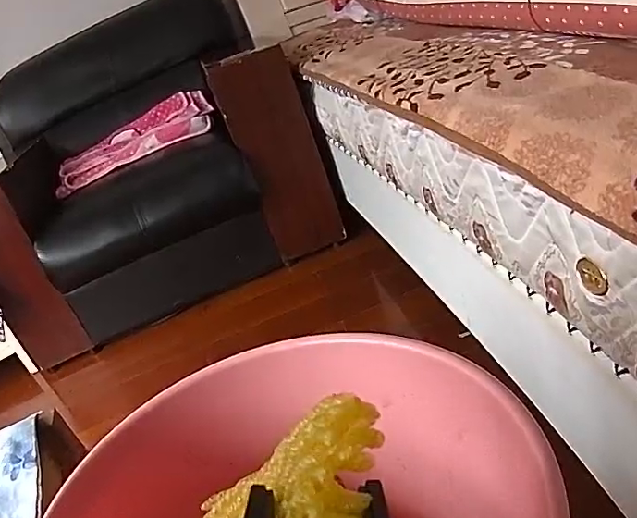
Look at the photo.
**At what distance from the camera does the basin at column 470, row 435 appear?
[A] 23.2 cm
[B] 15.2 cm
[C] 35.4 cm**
A

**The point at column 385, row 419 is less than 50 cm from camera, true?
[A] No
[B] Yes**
B

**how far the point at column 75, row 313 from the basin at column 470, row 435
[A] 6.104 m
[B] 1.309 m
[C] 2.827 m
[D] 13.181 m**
B

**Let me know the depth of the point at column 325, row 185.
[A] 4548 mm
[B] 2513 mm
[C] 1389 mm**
C

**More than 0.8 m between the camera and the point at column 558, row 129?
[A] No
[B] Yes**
A

